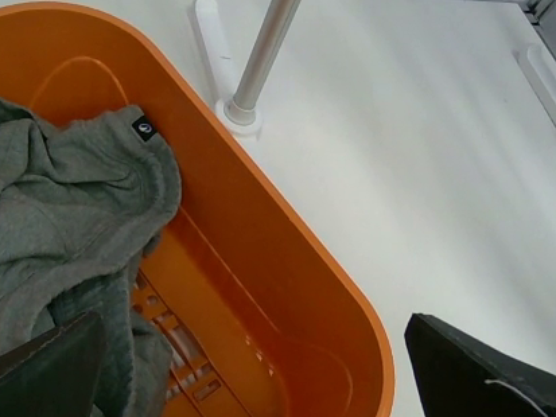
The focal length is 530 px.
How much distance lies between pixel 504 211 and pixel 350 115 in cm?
22.8

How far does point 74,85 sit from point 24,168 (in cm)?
9.2

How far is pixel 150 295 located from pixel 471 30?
0.688 m

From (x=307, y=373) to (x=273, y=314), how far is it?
5.4cm

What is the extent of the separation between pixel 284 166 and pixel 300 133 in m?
0.057

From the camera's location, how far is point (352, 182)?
2.017 ft

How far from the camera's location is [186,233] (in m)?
0.466

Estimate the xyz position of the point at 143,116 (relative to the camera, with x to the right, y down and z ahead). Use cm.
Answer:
(-10.7, -7.2, 42.1)

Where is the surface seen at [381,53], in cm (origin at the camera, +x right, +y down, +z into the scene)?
(14.5, -21.6, 76.1)

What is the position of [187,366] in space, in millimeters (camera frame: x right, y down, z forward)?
(-76, 133, 428)

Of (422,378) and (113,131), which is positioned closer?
(422,378)

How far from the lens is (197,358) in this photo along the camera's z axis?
433 mm

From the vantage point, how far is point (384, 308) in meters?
0.537

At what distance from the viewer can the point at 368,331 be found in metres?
0.332

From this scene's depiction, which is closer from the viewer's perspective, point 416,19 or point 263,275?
point 263,275

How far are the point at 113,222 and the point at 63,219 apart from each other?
0.040 m

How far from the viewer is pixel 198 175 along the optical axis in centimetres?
41.6

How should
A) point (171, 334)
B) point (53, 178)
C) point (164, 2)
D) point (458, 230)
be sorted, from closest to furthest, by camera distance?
point (53, 178)
point (171, 334)
point (458, 230)
point (164, 2)

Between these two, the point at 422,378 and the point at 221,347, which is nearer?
the point at 422,378

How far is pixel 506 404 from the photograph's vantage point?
90 mm

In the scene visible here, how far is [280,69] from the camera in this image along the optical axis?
68.0 cm

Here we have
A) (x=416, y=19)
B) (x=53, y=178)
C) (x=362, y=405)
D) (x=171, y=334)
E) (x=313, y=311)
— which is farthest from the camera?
(x=416, y=19)

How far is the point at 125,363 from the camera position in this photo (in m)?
0.303
